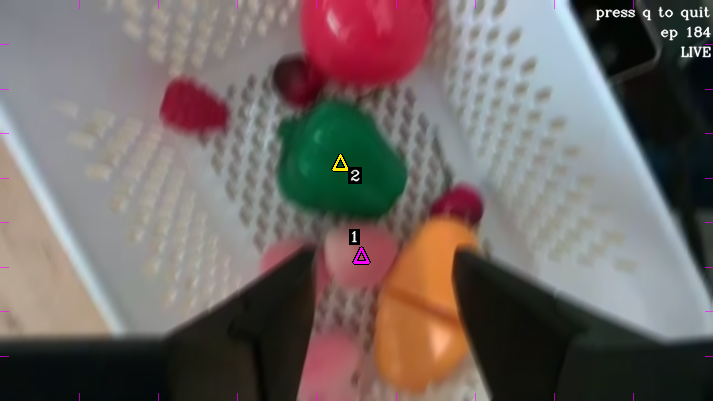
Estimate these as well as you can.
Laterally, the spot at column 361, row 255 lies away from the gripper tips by 0.4 inches left.
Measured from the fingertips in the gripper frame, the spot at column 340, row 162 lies 0.7 inches left, 0.9 inches up and 1.5 inches forward.
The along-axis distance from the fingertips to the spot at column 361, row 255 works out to 1.5 inches.
